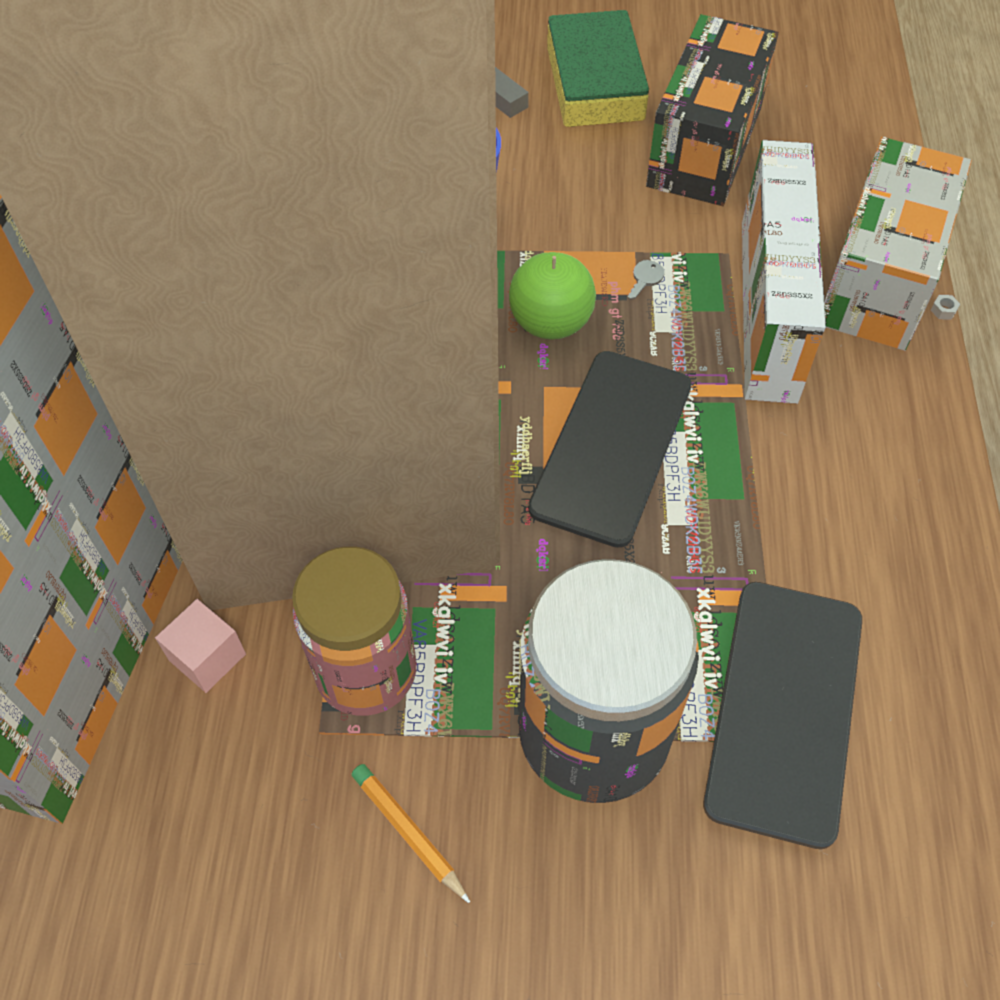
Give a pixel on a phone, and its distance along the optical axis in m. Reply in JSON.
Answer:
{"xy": [785, 716], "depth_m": 0.663}

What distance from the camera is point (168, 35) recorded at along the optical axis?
1.233ft

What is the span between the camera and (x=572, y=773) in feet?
1.987

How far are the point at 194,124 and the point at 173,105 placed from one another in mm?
10

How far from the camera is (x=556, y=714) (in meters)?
0.551

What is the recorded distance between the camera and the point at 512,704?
0.676 metres

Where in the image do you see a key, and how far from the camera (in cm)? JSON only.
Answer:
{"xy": [646, 276], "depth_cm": 84.9}

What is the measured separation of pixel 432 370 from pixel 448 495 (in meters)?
0.113

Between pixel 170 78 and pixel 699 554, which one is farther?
pixel 699 554

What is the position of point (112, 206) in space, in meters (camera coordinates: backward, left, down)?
(-0.432, 0.146, -0.111)

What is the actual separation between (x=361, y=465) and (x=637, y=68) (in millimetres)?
505

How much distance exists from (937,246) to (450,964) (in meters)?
0.550

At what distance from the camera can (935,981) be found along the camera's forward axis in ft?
1.960

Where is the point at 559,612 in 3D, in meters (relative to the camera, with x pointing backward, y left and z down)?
(-0.557, -0.029, 0.055)

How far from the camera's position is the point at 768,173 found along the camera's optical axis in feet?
2.606

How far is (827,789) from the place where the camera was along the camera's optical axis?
64.0cm

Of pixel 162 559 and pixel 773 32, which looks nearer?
pixel 162 559

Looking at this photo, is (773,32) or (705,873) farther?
(773,32)

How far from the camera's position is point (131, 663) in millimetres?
687
